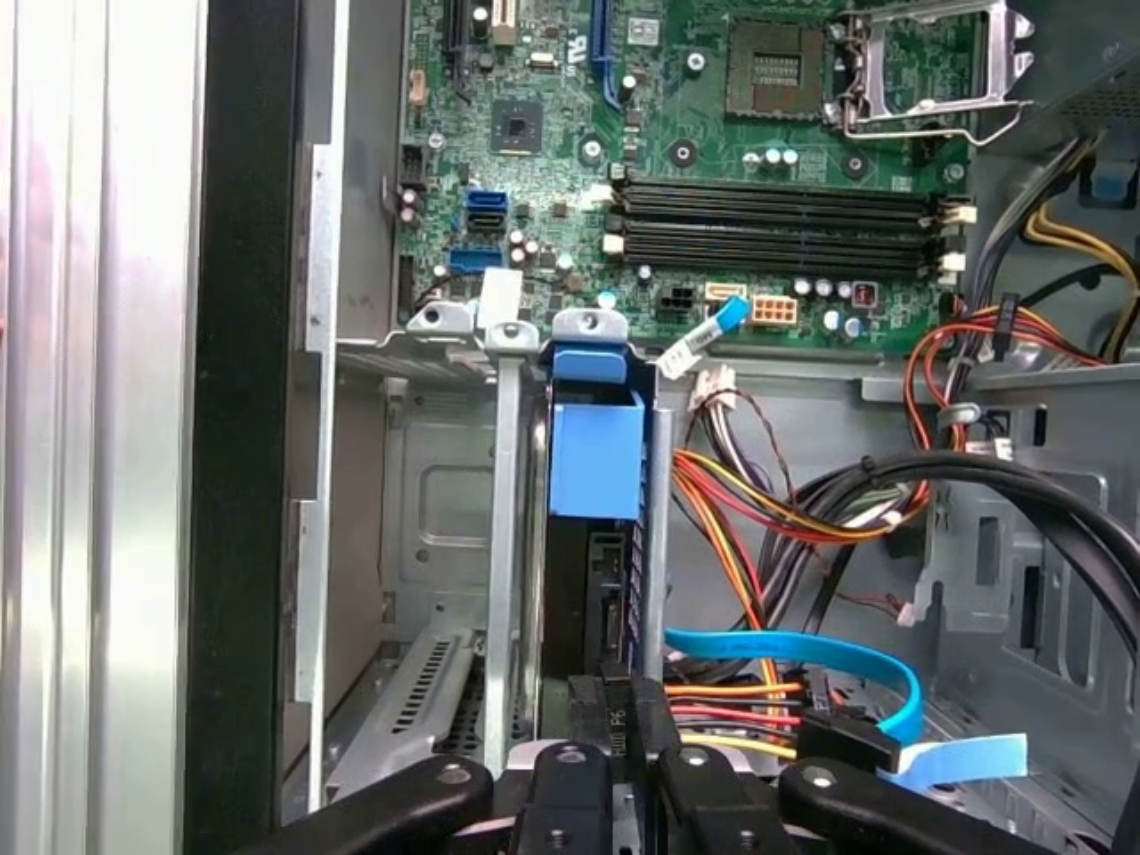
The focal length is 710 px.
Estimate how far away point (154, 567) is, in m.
0.321
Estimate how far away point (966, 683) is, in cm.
29.5
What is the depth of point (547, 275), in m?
0.303
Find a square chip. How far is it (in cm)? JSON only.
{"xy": [773, 57], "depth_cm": 30.4}
